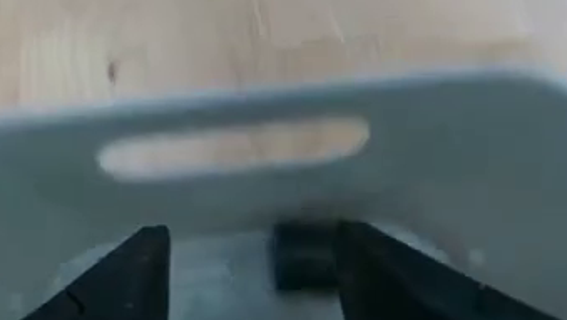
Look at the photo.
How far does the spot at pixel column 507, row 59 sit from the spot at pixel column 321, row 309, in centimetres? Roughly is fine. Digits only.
11

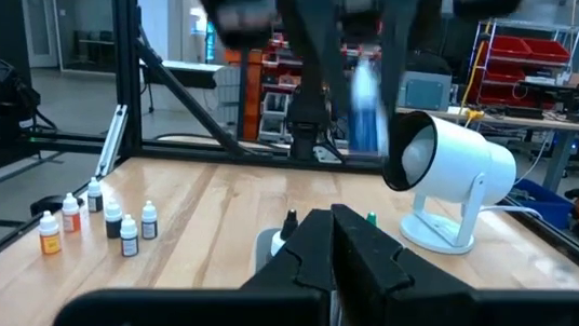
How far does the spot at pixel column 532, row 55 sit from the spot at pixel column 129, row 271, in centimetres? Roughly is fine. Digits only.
448

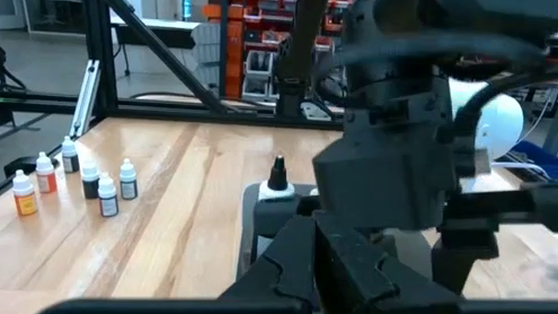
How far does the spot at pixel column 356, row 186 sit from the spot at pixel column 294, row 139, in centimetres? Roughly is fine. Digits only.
53

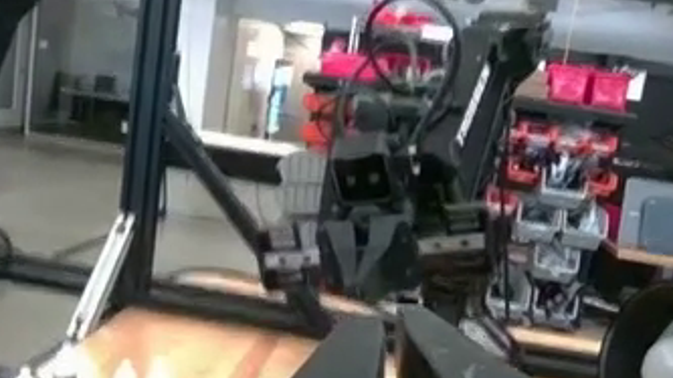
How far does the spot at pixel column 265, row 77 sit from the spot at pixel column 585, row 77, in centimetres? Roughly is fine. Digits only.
278

